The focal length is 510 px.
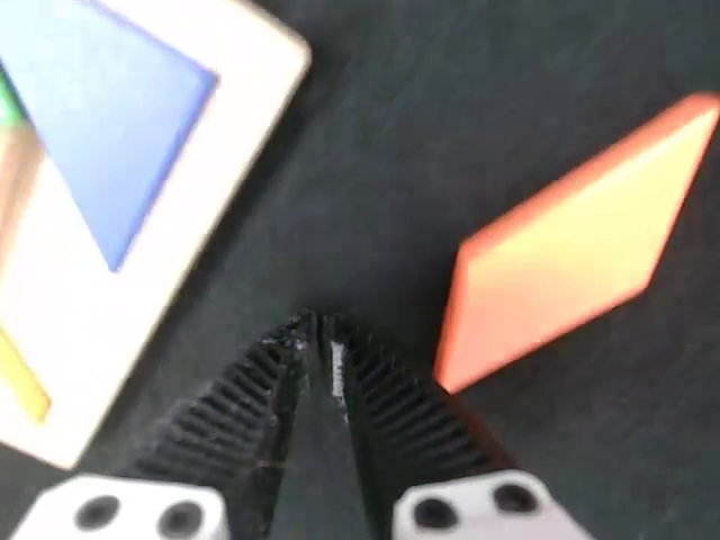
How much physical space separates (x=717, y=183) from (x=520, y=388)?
61 millimetres

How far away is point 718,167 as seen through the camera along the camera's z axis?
9.7 centimetres

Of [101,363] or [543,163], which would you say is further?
[101,363]

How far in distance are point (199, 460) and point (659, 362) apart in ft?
0.339

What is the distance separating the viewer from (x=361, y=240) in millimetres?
106

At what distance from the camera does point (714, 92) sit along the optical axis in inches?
3.57

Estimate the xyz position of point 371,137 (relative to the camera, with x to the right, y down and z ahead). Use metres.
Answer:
(0.003, -0.023, 0.096)

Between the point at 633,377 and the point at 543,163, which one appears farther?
the point at 633,377

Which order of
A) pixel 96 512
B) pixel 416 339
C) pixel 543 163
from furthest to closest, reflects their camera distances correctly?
1. pixel 416 339
2. pixel 543 163
3. pixel 96 512

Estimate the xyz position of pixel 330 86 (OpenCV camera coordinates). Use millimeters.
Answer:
(-4, -32, 92)

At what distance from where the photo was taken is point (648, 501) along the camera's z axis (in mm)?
143

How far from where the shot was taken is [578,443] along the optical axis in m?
0.133

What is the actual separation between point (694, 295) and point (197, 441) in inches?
4.17

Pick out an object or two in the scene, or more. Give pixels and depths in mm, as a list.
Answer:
- orange parallelogram [574, 241]: 97 mm

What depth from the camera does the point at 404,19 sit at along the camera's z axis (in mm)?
86

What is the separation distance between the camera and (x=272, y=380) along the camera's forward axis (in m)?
0.103

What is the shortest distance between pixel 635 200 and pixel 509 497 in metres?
0.056

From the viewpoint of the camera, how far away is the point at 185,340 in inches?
4.75
